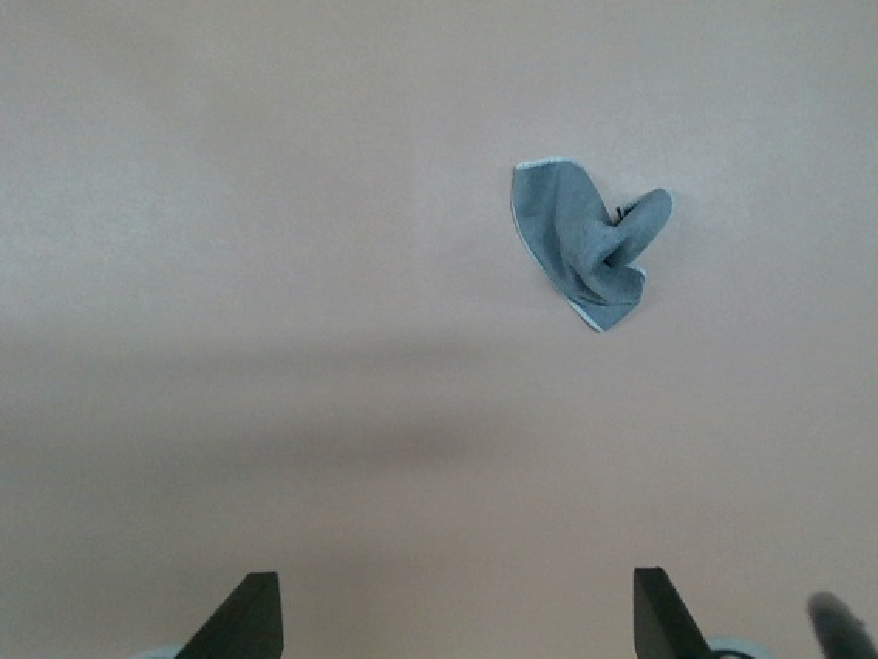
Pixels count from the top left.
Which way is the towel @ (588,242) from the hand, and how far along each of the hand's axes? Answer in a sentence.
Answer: That's 9.2 cm to the right, 11.8 cm up and 36.8 cm forward.
